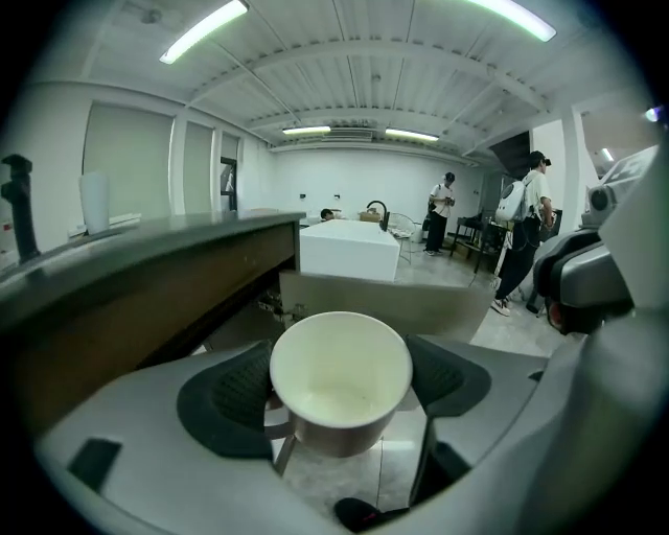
[INFO] camera range to the spot at pixel (374, 159): 417 centimetres
[INFO] nearest to cam (the spot at pixel (381, 256)|the spot at pixel (238, 164)): The spot at pixel (381, 256)
[INFO] d(the spot at pixel (259, 161), the spot at pixel (389, 276)): 514 centimetres
[INFO] the spot at pixel (259, 161) depth from viewpoint: 402 centimetres
[INFO] less depth (the spot at pixel (389, 276) vs the spot at pixel (356, 281)): The spot at pixel (356, 281)
[INFO] the spot at pixel (335, 188) depth from viewpoint: 467 centimetres
